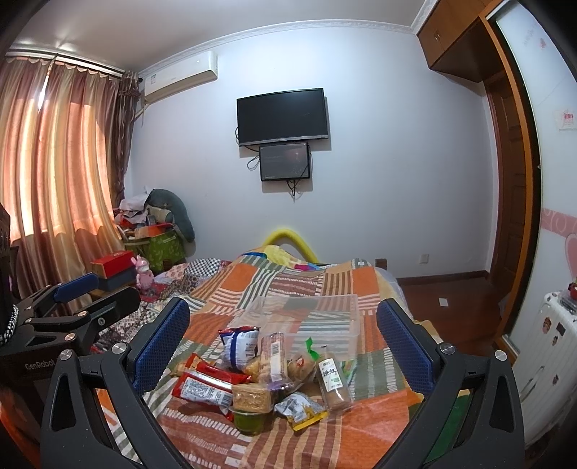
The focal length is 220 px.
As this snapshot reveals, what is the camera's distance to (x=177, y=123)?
70.14 inches

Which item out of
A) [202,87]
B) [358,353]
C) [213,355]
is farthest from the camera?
[202,87]

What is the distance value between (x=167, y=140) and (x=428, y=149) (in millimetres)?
2406

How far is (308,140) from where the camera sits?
1.637 meters

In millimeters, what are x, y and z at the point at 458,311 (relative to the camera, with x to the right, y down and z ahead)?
(1349, 546, 1238)

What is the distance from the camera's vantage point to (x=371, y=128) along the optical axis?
5.009ft

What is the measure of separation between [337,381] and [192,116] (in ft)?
7.239

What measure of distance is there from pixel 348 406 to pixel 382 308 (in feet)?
0.823

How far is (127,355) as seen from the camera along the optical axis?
0.208ft

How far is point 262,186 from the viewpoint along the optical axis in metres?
1.799

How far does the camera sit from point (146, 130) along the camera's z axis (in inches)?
72.71

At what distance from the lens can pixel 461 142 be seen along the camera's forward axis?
1366mm

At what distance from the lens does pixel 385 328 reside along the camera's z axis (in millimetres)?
100

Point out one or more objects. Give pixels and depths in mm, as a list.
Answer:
- brown roll (333, 381): 282 mm

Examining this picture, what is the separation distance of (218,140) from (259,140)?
1.340ft

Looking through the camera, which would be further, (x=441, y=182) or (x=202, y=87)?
(x=202, y=87)

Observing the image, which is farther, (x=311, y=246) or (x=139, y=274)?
(x=311, y=246)

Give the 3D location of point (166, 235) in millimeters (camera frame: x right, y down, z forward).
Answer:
(-1008, -34, 1763)
